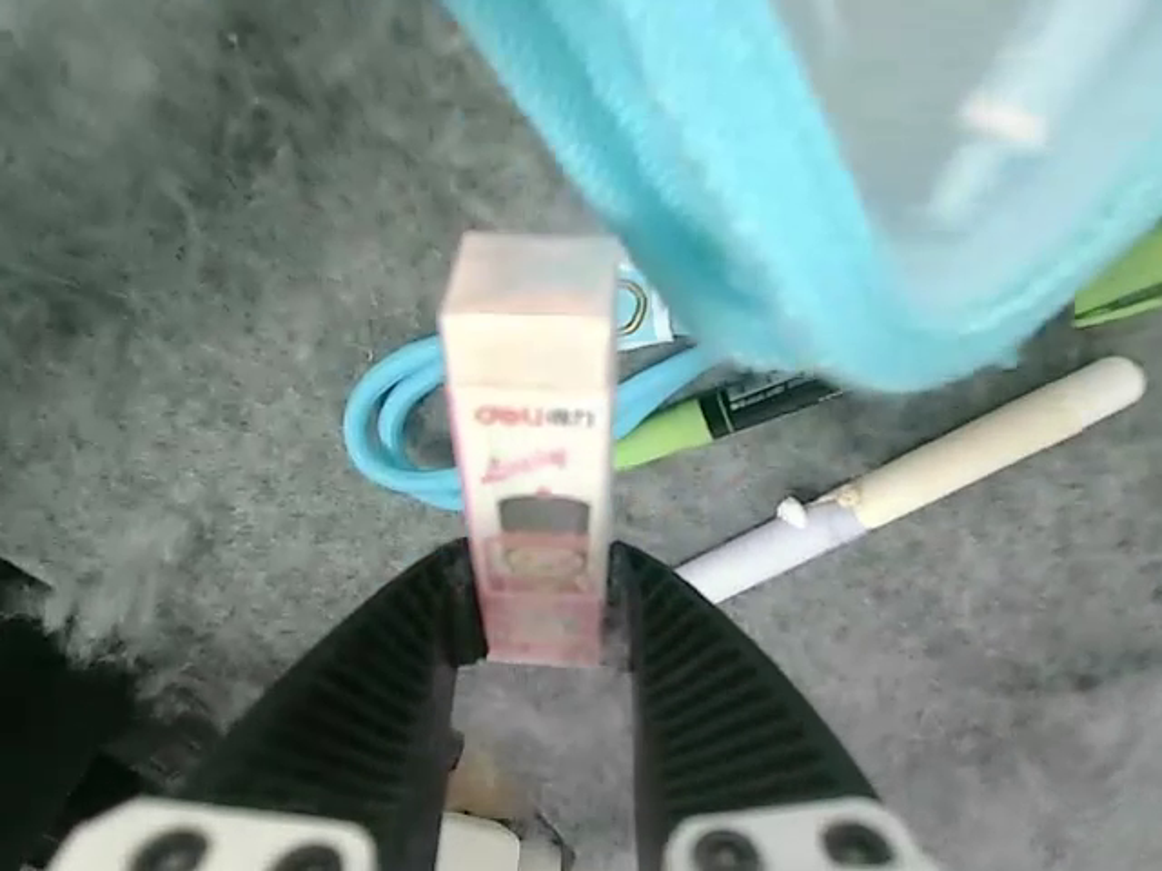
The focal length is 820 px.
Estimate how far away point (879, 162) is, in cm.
16.1
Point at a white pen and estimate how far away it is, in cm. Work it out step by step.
Location: (945, 463)
Opposite edges: (903, 457), (925, 504)
Apparent span = sqrt((925 - 903)^2 + (504 - 457)^2) = 52 px
True span ≈ 1.2 cm
Depth = focal length * true span / apparent span = 820 * 1.2 / 52 = 18.9 cm
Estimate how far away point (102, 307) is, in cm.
18.3
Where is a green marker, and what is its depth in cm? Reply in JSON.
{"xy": [699, 423], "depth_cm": 18.2}
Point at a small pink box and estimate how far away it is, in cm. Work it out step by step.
Location: (531, 438)
Opposite edges: (454, 448), (610, 451)
Apparent span = sqrt((610 - 454)^2 + (451 - 448)^2) = 156 px
True span ≈ 2.0 cm
Depth = focal length * true span / apparent span = 820 * 2.0 / 156 = 10.5 cm
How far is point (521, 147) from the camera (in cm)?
16.2
